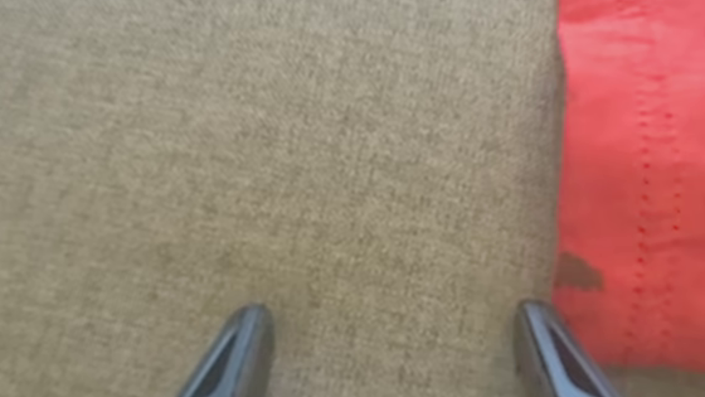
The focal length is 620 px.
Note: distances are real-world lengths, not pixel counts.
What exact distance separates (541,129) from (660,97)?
0.021 metres

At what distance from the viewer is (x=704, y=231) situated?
0.299ft

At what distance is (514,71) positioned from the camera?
4.61 inches

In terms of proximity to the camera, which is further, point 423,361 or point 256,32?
point 256,32

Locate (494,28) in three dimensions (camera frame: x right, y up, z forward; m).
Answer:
(0.028, 0.033, 0.121)

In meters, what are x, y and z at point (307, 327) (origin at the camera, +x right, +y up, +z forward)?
(-0.007, -0.021, 0.099)

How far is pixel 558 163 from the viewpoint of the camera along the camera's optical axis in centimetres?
11.0

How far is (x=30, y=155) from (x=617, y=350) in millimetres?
104

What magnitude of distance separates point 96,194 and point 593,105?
8.5 centimetres

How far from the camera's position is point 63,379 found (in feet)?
0.315

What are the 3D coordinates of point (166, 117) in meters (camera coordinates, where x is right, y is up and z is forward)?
(-0.033, 0.014, 0.112)

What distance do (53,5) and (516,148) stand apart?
9.2 centimetres

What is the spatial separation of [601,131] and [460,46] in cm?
3.4

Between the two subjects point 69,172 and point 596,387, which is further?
point 69,172

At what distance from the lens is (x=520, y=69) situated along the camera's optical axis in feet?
0.385

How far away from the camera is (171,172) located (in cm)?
10.8

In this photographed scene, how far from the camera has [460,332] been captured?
0.099 meters

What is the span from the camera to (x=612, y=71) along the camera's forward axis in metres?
0.105

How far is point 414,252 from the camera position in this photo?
103 millimetres

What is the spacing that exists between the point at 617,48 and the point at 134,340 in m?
0.096
